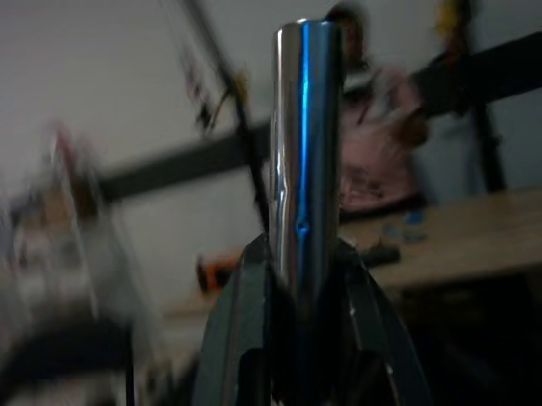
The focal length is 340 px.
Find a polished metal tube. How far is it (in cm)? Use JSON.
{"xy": [303, 209], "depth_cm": 7.7}
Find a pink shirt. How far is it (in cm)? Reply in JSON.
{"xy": [373, 147], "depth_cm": 110.5}
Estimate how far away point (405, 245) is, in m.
0.804
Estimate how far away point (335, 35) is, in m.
0.078
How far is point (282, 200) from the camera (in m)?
0.078
